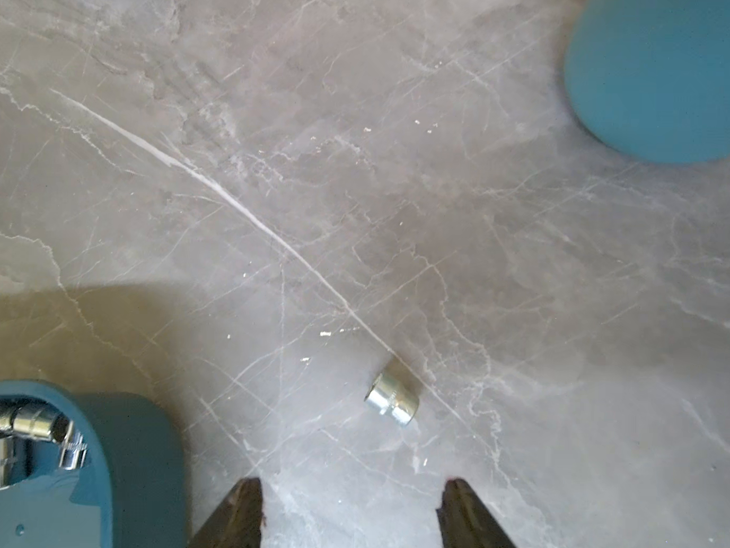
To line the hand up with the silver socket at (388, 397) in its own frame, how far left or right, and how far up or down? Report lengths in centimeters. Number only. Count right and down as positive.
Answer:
[+2.3, +3.1]
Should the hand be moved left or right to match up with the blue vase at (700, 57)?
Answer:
right
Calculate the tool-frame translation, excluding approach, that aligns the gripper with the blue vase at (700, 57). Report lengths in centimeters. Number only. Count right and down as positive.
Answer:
[+13.1, -10.2]
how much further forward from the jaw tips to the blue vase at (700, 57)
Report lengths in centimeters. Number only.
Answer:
9.2
